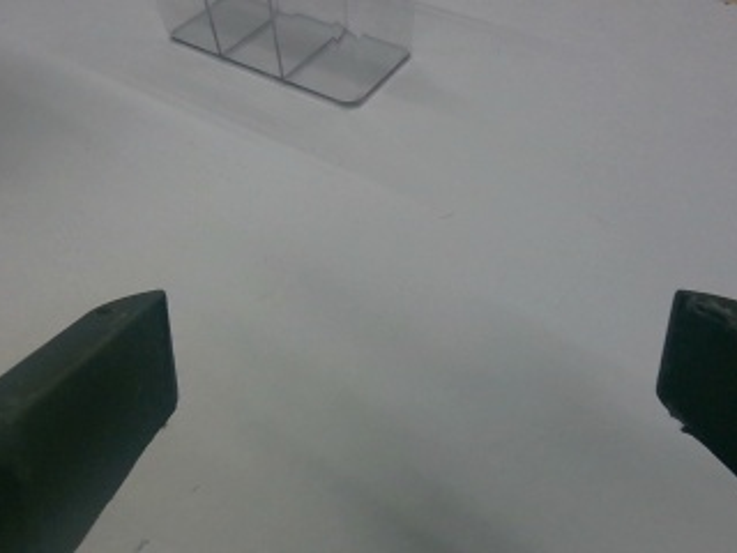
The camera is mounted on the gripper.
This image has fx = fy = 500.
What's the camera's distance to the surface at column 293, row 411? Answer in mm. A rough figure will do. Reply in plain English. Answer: The surface at column 293, row 411 has a depth from the camera of 154 mm.
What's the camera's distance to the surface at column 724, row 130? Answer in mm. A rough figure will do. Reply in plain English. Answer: The surface at column 724, row 130 has a depth from the camera of 226 mm.
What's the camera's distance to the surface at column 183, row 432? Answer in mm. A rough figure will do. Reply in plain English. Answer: The surface at column 183, row 432 has a depth from the camera of 151 mm.
